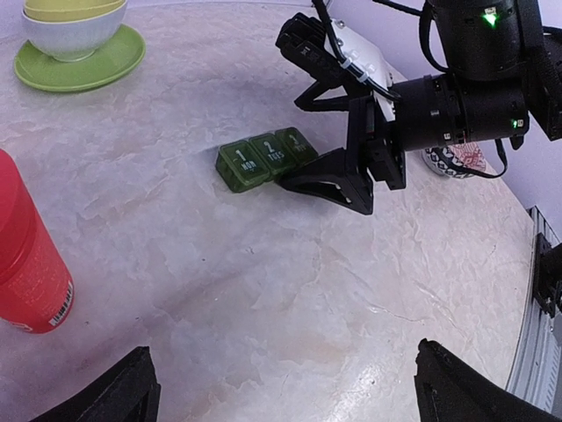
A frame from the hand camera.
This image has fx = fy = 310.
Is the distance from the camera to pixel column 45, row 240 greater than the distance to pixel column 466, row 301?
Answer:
No.
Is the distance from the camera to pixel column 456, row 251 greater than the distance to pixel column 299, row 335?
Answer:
Yes.
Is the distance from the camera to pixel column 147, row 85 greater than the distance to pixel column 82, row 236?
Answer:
Yes.
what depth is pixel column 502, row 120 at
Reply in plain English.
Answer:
About 17.1 cm from the camera.
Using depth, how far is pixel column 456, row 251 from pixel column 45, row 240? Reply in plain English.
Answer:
38.2 cm or so.
